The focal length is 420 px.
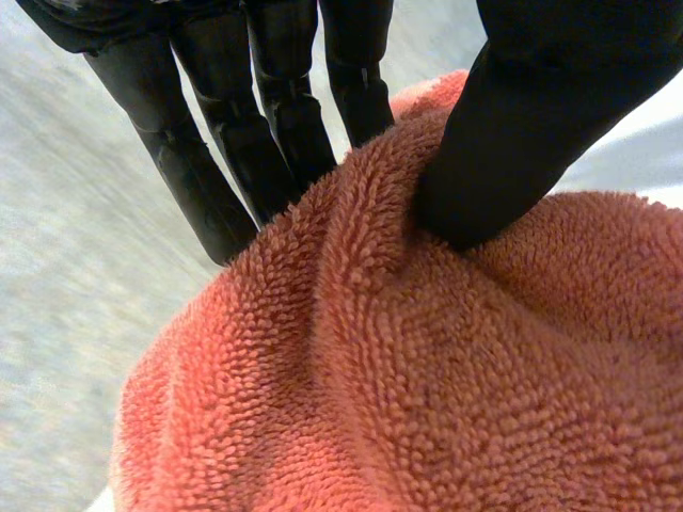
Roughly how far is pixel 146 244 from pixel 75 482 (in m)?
0.329

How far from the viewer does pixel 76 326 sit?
554 millimetres

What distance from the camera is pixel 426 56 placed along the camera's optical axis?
2.857 ft

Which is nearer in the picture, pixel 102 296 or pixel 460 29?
pixel 102 296

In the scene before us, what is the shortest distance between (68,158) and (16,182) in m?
0.067

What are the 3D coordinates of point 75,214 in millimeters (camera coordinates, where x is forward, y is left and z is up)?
(557, 358, 60)

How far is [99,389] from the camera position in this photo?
565 mm

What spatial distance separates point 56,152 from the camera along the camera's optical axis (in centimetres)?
54.9

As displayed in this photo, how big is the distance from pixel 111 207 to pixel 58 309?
15.2 cm

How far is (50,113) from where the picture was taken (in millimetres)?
546

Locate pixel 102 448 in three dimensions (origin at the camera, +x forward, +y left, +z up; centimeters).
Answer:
(56.5, 32.6, -25.8)

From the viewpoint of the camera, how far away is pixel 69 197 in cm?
55.4

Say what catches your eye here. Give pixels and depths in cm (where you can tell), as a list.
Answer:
- towel [427, 385]
- table [64, 300]: 54.9 cm

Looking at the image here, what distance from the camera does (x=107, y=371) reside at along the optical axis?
22.45 inches

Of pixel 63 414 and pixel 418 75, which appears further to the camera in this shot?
pixel 418 75

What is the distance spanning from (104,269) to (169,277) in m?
0.085

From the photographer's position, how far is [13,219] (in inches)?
20.65
